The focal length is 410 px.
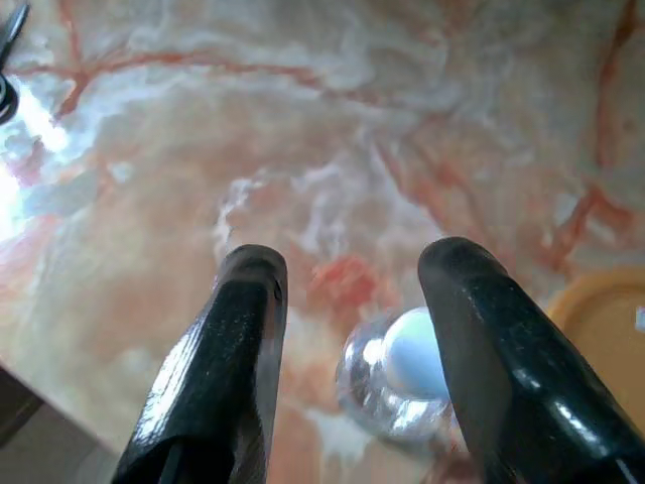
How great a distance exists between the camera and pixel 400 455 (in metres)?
0.240

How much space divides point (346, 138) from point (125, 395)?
246 mm

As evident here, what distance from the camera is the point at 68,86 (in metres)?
0.350

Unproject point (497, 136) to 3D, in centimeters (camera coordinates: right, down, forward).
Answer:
(14.9, -8.9, 34.4)

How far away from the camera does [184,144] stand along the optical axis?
0.328 metres

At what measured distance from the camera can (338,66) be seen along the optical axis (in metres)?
0.371

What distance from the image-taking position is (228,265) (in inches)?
3.56

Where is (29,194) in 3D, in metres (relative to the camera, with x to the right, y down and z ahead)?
(-0.224, -0.035, 0.304)

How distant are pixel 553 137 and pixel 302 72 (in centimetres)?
22.9

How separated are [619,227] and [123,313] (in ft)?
1.224

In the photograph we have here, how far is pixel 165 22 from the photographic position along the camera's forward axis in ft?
1.271

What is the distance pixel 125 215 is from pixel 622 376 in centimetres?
33.3

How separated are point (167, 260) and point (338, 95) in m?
0.201

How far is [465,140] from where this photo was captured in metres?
0.340

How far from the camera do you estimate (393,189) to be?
0.317 metres

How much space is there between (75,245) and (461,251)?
28.6 centimetres

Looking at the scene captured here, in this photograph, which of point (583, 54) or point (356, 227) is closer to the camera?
point (356, 227)

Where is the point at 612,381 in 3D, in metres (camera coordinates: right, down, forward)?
(0.153, 0.075, 0.211)

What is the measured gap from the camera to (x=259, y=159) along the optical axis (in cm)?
32.4

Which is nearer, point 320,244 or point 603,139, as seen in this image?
point 320,244

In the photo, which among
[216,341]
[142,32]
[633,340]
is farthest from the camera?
[142,32]

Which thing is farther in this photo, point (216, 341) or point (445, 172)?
point (445, 172)

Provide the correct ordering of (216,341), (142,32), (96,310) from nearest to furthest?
(216,341) < (96,310) < (142,32)
